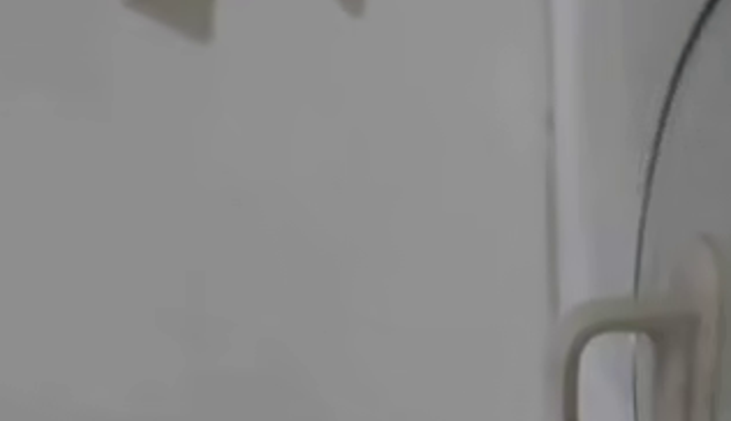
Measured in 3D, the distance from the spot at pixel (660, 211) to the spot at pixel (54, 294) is 48.9 centimetres.
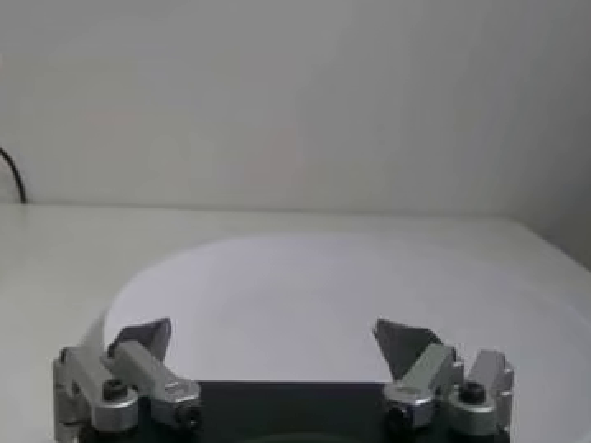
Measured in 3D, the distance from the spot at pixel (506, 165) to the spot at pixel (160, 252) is 43.9 centimetres.
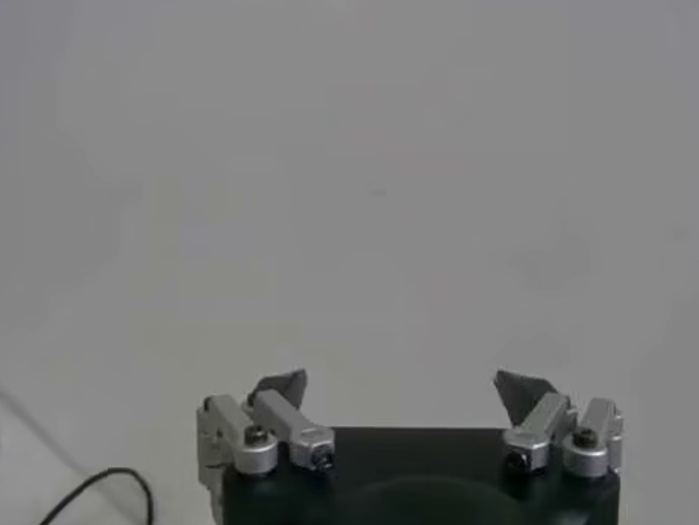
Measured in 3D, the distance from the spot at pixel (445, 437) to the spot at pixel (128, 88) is 59.5 centimetres.
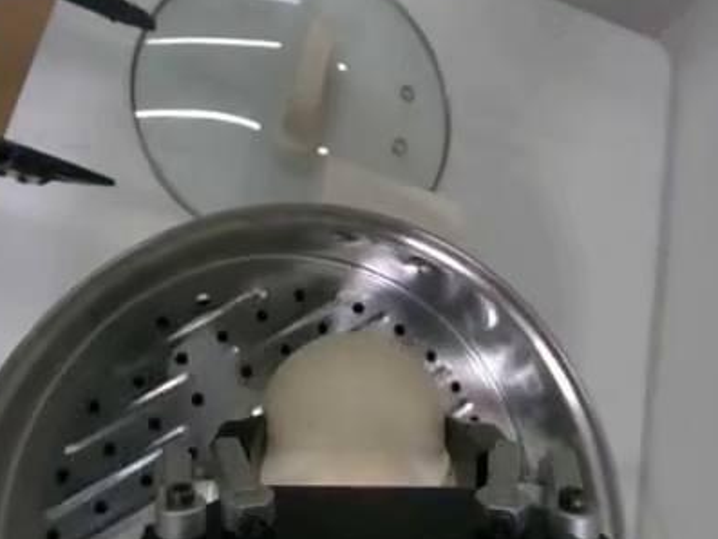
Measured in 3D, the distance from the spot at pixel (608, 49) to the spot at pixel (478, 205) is 25.3 centimetres.
